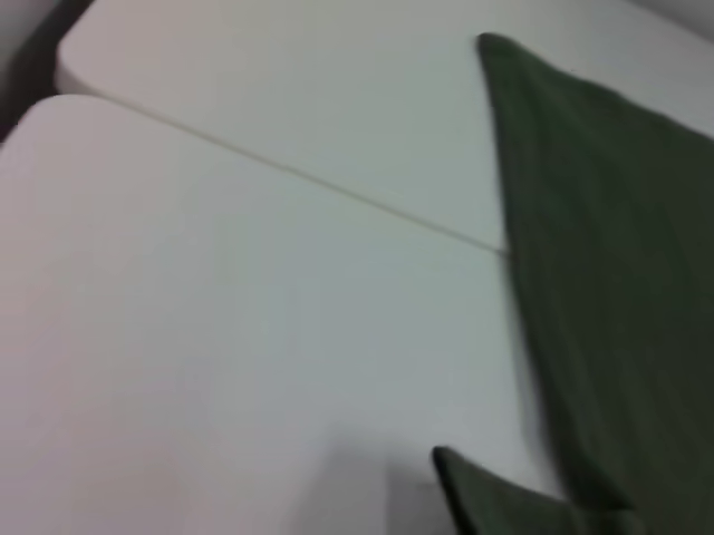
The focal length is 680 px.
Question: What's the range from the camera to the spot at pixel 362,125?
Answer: 16.3 inches, roughly.

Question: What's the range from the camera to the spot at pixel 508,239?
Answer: 15.6 inches, roughly.

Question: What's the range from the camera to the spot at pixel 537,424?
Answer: 12.1 inches, roughly.

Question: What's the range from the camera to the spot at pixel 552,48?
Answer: 25.1 inches, roughly.

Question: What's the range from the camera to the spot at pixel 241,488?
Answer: 9.0 inches, roughly.

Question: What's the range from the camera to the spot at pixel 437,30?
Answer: 22.0 inches, roughly.

